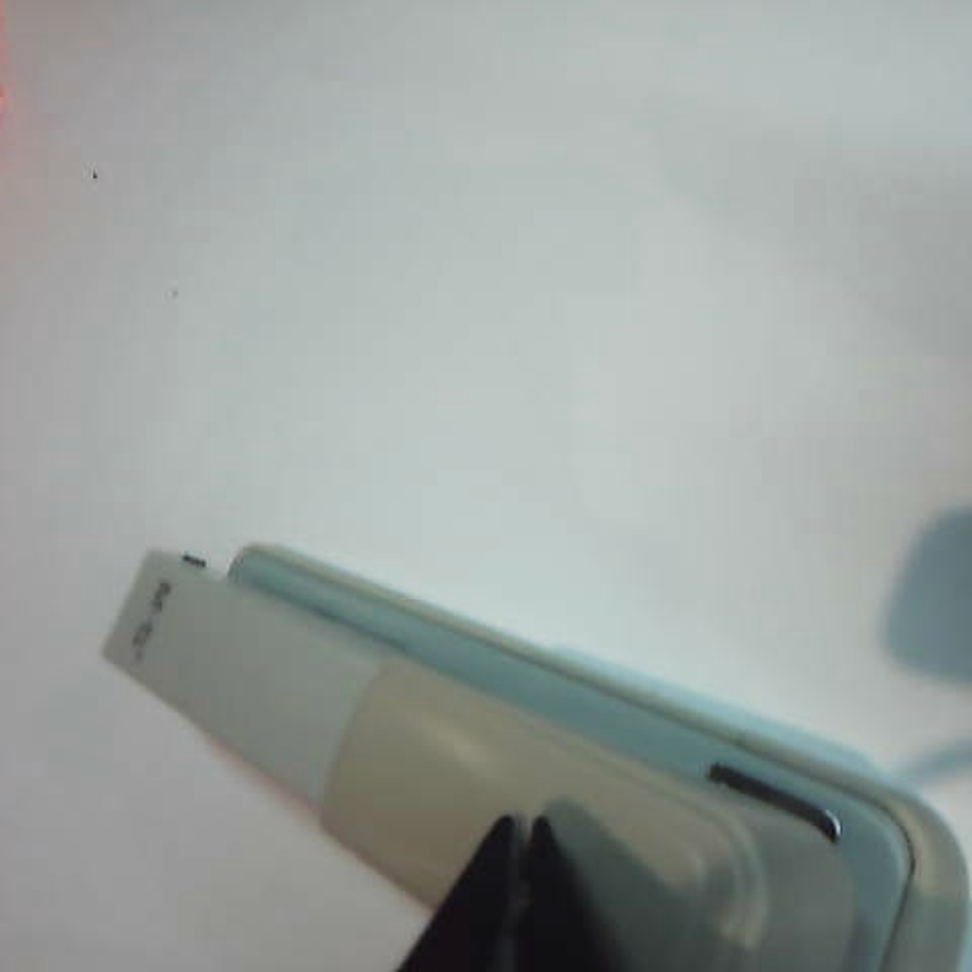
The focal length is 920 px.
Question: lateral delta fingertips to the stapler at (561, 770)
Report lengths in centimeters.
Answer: Right: 0.3cm.

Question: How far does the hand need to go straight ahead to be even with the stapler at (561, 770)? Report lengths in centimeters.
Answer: Approx. 1.1cm.

